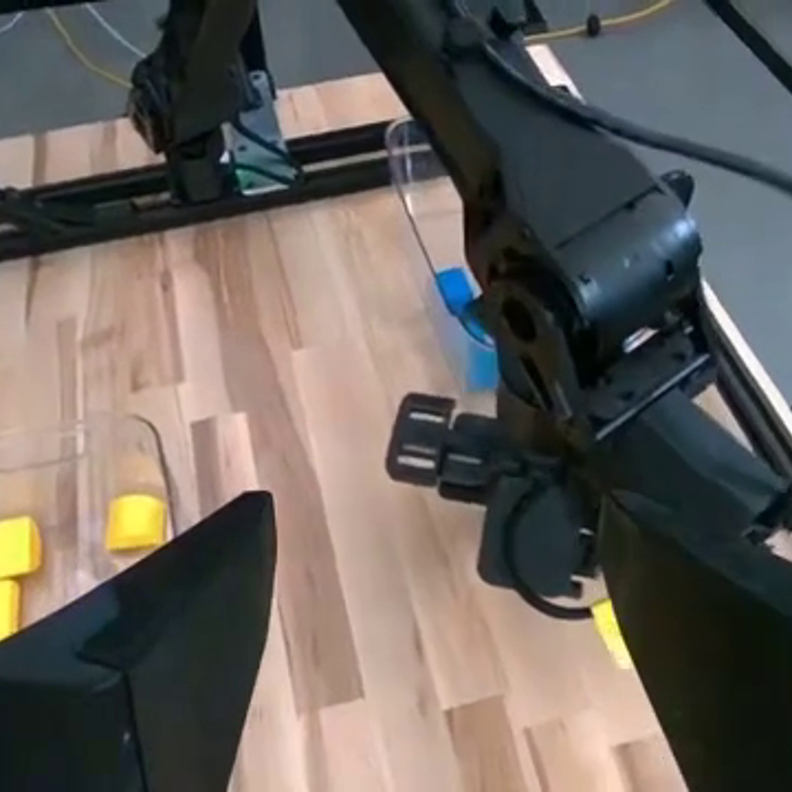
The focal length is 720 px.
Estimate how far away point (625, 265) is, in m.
0.253
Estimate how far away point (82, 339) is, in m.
0.607
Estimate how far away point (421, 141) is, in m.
0.644
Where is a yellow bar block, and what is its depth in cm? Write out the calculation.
Position in the image: (137, 509)
Edge pixels: (108, 523), (166, 523)
Apparent size = 166 - 108 = 58 px
Physical size: about 3.9 cm
Distance from the camera = focal length * physical size / apparent size = 720 * 3.9 / 58 = 48.4 cm
